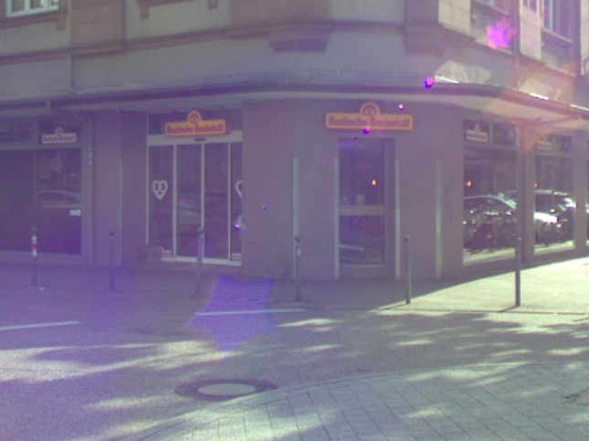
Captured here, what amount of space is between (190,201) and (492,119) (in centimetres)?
645

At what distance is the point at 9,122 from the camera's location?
19.0 metres

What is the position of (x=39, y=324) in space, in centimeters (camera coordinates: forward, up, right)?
(1065, -116, -295)

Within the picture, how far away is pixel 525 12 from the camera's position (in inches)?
747

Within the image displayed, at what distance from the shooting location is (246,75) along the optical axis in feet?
51.7

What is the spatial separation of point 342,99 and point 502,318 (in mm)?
5201

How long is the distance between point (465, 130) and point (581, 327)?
20.9 ft

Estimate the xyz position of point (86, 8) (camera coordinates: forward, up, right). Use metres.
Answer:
(17.64, 4.03, -4.06)

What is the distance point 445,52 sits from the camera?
52.3ft

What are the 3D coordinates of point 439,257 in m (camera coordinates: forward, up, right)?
(15.62, -0.61, 2.47)

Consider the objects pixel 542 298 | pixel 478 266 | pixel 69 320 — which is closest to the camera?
pixel 69 320

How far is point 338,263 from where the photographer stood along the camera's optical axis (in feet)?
50.0

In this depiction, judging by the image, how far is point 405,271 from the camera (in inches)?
610

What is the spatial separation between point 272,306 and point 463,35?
6.53m

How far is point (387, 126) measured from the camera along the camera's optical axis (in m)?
15.2

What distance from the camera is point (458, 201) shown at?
53.0 feet

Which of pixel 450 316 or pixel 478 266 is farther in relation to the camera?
pixel 478 266

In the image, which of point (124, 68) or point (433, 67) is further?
point (124, 68)

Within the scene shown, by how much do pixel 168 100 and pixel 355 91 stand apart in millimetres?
3362

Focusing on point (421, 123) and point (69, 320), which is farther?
point (421, 123)

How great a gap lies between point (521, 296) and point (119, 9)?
926 centimetres

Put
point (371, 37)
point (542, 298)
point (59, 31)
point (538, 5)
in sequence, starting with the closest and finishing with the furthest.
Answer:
point (542, 298) → point (371, 37) → point (59, 31) → point (538, 5)

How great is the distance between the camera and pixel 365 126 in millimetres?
15172
